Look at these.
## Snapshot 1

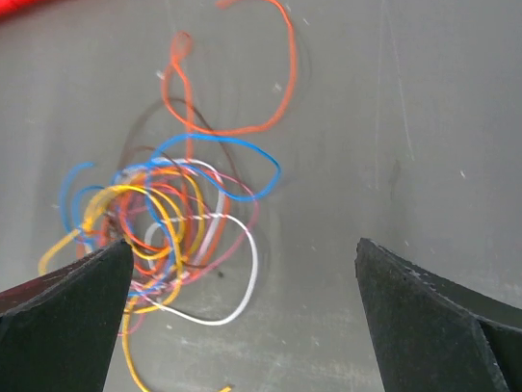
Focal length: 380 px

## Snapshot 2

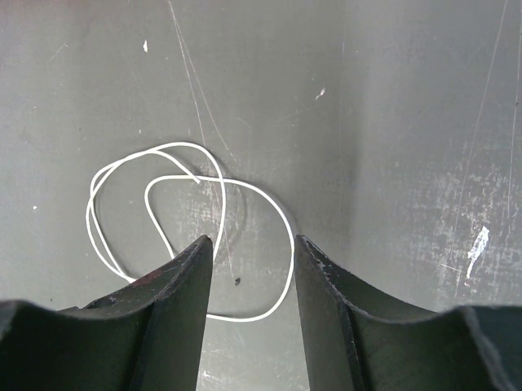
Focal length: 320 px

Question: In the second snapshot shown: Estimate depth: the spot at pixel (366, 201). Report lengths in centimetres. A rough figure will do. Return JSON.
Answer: {"value_cm": 17}

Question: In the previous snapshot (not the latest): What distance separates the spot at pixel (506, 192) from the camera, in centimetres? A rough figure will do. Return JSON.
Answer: {"value_cm": 21}

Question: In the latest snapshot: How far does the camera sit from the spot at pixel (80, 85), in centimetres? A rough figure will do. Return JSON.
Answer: {"value_cm": 22}

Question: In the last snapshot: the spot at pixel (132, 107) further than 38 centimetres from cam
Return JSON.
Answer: {"value": false}

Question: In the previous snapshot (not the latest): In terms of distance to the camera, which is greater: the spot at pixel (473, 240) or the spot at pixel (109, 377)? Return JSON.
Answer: {"value": "spot at pixel (109, 377)"}

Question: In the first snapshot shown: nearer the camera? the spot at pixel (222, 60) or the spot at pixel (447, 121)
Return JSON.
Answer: {"value": "spot at pixel (447, 121)"}

